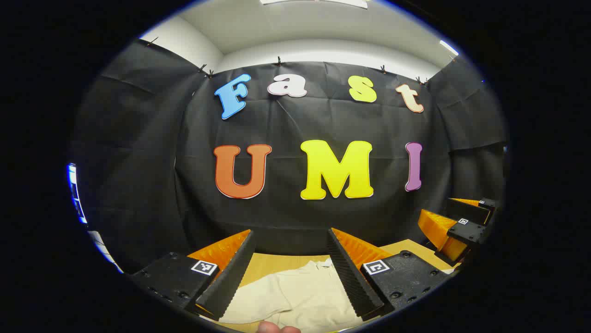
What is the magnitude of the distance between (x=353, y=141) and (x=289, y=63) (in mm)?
747

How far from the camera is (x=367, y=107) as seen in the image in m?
0.699

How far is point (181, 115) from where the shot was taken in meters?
0.649

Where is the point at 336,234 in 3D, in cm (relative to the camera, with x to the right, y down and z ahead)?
(4.1, 7.3, 12.7)

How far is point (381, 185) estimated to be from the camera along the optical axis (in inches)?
25.57

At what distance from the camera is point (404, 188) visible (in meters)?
0.644

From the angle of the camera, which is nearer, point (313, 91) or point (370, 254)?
point (370, 254)

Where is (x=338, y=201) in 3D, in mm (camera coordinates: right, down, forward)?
(206, 175, 658)

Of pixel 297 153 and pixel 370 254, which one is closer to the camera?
pixel 370 254

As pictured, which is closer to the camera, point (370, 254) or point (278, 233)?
point (370, 254)

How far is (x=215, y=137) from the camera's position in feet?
2.354

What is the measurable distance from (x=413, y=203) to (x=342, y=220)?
1.561ft

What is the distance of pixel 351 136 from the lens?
68.9cm

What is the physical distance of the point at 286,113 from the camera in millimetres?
719

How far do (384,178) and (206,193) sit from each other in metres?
0.921

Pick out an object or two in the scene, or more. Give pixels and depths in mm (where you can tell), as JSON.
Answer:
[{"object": "wooden table", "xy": [272, 262], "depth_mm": 534}, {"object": "cream garment", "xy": [295, 296]}]

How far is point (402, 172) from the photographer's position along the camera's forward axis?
25.60 inches

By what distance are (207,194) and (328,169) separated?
0.626m
